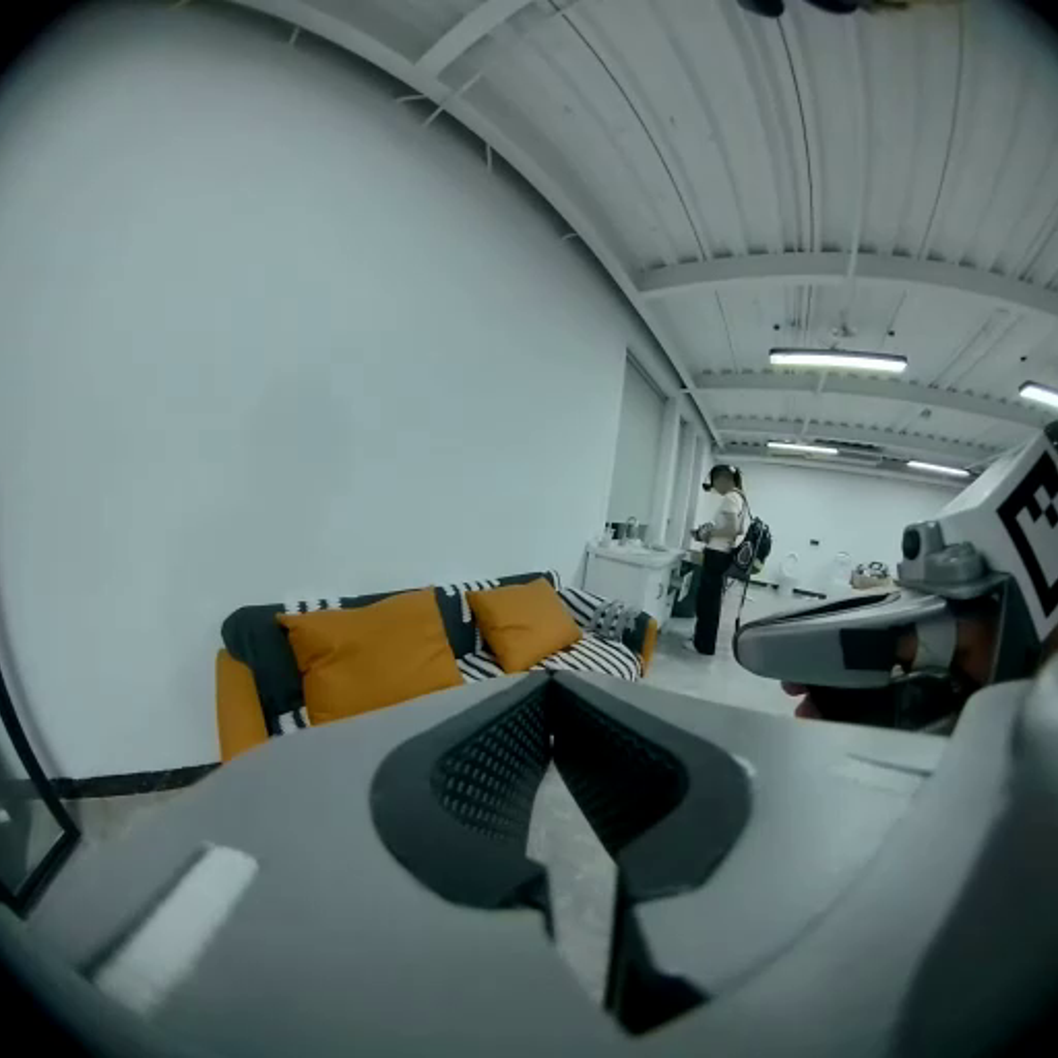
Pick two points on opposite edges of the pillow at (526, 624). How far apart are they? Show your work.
True size: about 33.3 cm
Edges: (505, 587), (544, 655)
Apparent size = sqrt((544 - 505)^2 + (655 - 587)^2) = 78 px
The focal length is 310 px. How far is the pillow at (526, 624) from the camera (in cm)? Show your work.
Distance from the camera = focal length * true size / apparent size = 310 * 33.3 / 78 = 132.3 cm
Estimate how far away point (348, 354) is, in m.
0.81
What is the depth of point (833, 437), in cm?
373.9
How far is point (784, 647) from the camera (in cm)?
12.1
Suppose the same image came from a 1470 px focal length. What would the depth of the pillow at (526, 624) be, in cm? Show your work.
Distance from the camera = focal length * true size / apparent size = 1470 * 33.3 / 78 = 627.6 cm
